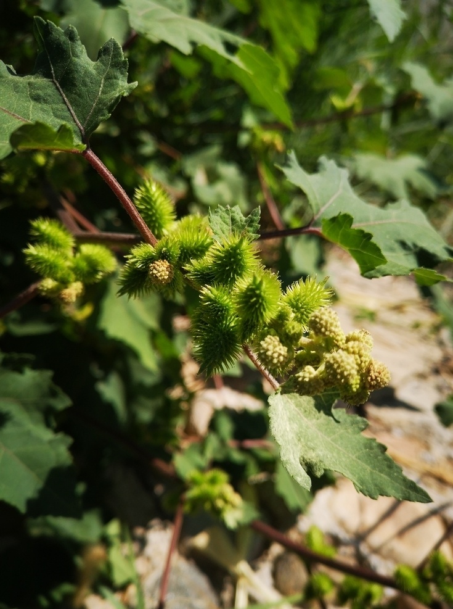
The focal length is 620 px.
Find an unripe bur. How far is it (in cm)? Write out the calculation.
Position in the image: (155, 207)
Edge pixels: (144, 182), (166, 232)
Size in pixels = sqrt((166 - 144)^2 + (232 - 182)^2) = 55 px
Actual size: about 1.7 cm
Depth = focal length * actual size / size in pixels = 620 * 1.7 / 55 = 19.2 cm
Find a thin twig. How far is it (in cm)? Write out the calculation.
Position in the image: (323, 558)
Edge pixels: (250, 525), (398, 589)
Size in pixels = sqrt((398 - 250)^2 + (589 - 525)^2) = 161 px
Actual size: about 7.3 cm
Depth = focal length * actual size / size in pixels = 620 * 7.3 / 161 = 28.1 cm
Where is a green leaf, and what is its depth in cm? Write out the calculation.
Position in the image: (334, 447)
Edge pixels: (270, 408), (429, 501)
Size in pixels = sqrt((429 - 270)^2 + (501 - 408)^2) = 184 px
Actual size: about 4.9 cm
Depth = focal length * actual size / size in pixels = 620 * 4.9 / 184 = 16.5 cm
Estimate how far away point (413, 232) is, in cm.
23.2
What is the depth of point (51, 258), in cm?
19.5
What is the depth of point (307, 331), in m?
0.172
